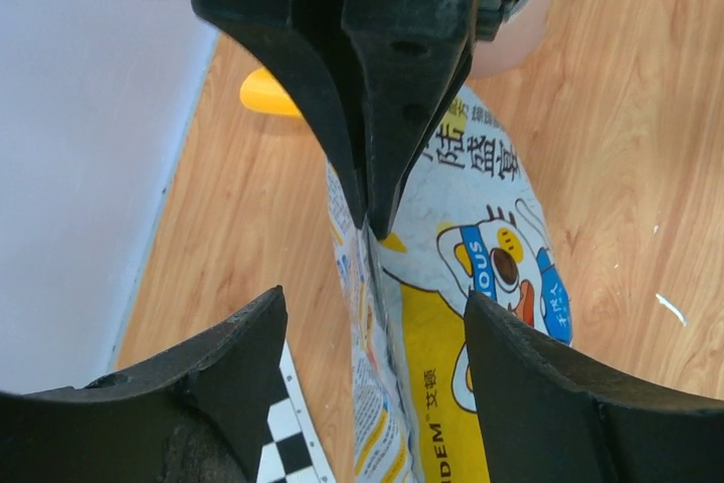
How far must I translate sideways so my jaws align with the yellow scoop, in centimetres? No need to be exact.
13 centimeters to the left

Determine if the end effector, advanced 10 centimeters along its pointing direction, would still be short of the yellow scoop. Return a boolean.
True

